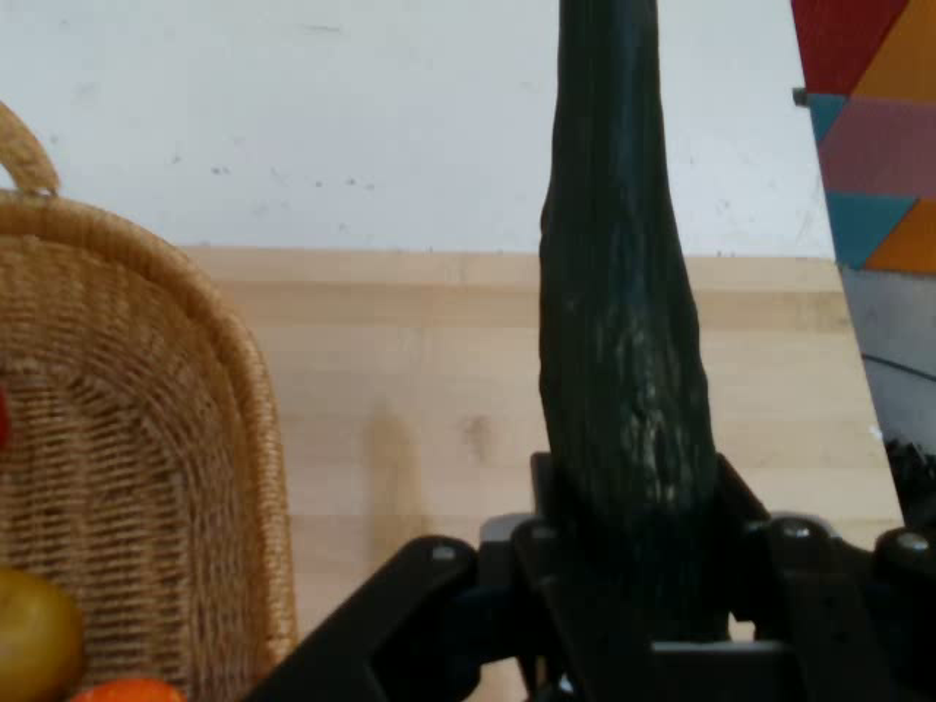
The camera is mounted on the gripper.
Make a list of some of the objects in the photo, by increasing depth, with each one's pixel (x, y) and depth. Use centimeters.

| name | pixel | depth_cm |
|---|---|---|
| yellow potato | [41, 644] | 31.0 |
| brown wicker basket | [142, 473] | 37.7 |

